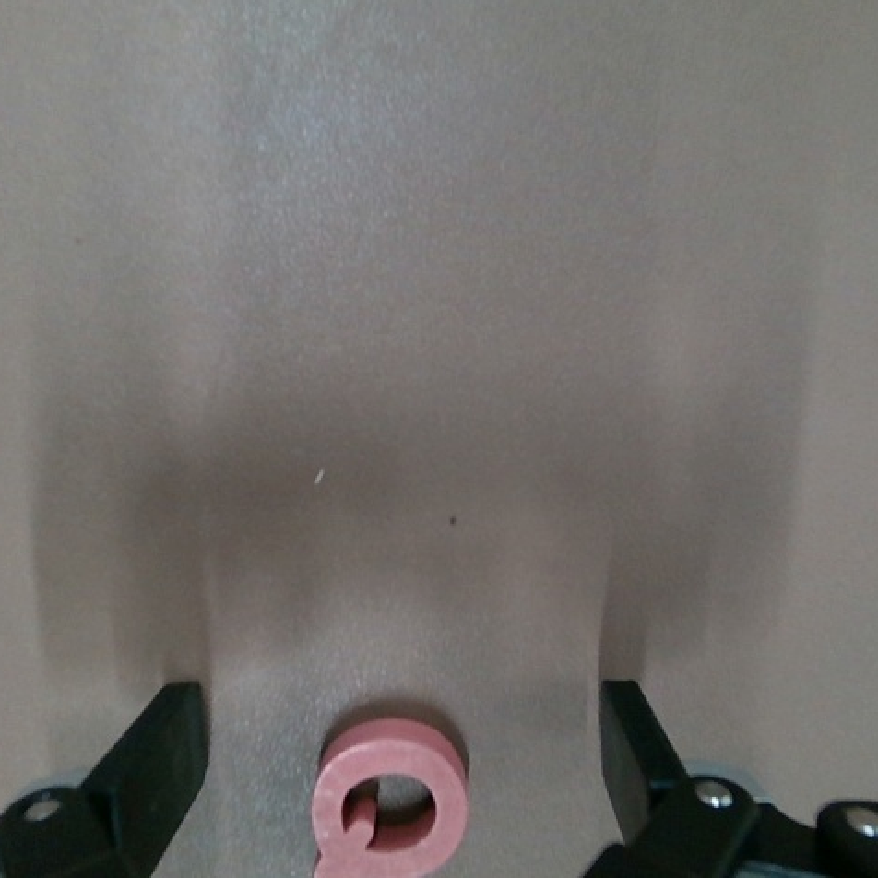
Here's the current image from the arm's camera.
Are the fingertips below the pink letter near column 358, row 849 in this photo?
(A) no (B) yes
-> (A)
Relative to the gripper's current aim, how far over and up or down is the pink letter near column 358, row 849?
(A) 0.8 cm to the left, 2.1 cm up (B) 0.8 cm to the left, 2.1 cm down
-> (B)
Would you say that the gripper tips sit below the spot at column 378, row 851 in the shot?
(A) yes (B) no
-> (B)
